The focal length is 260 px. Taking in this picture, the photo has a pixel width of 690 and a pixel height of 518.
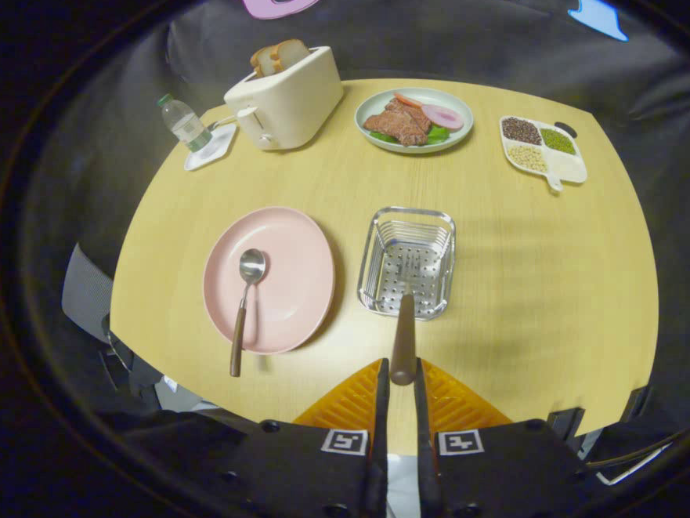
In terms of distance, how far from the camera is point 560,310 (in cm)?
23.0

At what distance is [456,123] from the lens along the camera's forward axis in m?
0.347

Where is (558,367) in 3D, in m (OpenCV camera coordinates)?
(0.252, 0.160, 0.206)

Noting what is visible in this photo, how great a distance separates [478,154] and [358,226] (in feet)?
0.761

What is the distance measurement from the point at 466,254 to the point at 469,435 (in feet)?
0.887

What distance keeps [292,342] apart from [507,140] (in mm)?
463

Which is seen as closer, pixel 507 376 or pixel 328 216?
pixel 507 376

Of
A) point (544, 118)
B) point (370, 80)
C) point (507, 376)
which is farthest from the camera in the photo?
point (370, 80)

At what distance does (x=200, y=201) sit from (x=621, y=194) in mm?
809

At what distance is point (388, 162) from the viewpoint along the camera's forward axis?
366mm

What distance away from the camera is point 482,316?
0.260 meters

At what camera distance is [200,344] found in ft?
1.156

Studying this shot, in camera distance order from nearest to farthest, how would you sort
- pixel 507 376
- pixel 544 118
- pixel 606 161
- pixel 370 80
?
pixel 507 376 → pixel 606 161 → pixel 544 118 → pixel 370 80

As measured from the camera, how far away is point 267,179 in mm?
417

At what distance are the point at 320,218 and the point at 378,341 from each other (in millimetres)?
204

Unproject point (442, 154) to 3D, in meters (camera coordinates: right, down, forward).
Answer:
(0.142, -0.188, 0.347)

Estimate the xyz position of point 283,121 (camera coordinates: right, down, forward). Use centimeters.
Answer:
(-11.2, -24.3, 34.6)

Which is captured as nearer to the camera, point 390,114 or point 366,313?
point 366,313

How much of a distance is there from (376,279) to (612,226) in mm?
388

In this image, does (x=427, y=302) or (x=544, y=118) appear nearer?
(x=427, y=302)

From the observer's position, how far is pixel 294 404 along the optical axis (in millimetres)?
286

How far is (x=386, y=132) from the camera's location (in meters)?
0.347

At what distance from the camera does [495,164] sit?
31.9cm
